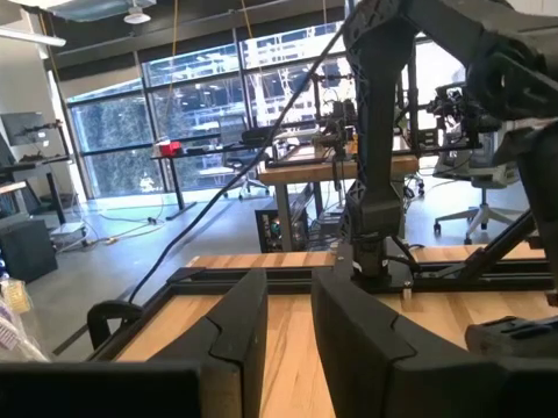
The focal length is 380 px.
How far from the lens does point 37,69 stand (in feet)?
14.90

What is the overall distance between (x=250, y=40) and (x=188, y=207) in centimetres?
203.1

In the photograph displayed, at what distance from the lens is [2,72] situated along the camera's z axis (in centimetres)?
415.3

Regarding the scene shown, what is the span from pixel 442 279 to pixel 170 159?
12.993 feet

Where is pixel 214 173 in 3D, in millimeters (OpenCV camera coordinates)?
(-774, -421, 4457)

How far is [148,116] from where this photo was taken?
4.65 metres

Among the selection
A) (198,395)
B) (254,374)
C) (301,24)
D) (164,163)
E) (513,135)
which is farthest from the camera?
(164,163)

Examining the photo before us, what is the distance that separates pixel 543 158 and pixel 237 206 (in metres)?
4.10

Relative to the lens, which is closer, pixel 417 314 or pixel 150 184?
pixel 417 314

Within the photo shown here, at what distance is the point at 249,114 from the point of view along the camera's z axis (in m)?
4.42

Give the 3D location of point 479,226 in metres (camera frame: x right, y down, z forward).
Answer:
(1.490, 0.135, 2.879)

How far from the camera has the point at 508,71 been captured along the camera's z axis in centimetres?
25.1

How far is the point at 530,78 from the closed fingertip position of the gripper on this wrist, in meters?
0.22

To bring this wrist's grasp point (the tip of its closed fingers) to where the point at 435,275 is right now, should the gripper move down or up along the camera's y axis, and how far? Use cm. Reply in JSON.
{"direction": "down", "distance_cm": 8.5}

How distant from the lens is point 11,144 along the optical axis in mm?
3408

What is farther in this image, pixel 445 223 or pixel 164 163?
pixel 164 163

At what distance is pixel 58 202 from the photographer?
4024 mm

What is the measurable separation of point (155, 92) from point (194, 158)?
38.83 inches

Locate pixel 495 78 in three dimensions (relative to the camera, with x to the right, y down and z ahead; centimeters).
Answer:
(14.6, -8.8, 26.1)

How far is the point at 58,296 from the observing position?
8.802 ft

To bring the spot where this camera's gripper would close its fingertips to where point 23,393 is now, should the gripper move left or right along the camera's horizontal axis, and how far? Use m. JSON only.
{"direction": "left", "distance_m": 0.028}

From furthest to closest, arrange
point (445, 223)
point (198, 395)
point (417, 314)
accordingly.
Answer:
1. point (445, 223)
2. point (417, 314)
3. point (198, 395)

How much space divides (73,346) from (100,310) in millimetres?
1788

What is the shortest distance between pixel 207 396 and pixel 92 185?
18.374 ft

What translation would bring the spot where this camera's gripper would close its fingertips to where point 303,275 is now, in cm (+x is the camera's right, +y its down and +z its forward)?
(4.0, 10.0, 56.9)

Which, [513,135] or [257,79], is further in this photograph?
[257,79]

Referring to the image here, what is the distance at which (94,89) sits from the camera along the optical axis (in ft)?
15.41
